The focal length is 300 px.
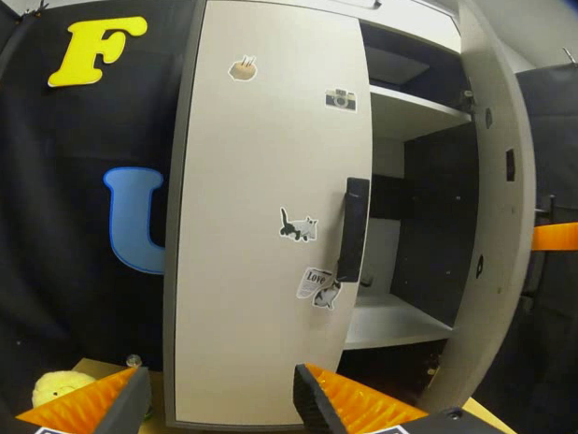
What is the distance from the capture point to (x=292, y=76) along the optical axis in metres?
0.388

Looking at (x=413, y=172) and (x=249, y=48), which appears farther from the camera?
(x=413, y=172)

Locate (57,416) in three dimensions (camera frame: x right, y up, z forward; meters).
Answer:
(-0.081, -0.087, 0.062)

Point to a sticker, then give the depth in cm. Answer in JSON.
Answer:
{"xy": [316, 283], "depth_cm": 41.1}

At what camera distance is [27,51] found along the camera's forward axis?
0.536 metres

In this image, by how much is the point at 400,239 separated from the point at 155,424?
2.642ft

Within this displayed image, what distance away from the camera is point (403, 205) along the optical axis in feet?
2.443

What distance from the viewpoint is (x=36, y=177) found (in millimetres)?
594

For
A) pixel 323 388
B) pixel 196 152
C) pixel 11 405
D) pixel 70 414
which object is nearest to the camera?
pixel 70 414

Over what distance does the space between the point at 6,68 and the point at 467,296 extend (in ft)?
4.535

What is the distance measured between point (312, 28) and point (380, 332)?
59.3cm

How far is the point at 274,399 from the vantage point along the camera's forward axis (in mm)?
421

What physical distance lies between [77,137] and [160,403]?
0.851 m

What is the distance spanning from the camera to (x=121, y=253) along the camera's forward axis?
2.281 ft

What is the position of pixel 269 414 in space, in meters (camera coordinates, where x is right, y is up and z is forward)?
(-0.011, -0.394, 0.423)

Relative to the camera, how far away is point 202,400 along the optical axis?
394 mm

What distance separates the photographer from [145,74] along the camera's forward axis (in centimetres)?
67.9

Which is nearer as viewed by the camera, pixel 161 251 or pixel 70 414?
pixel 70 414
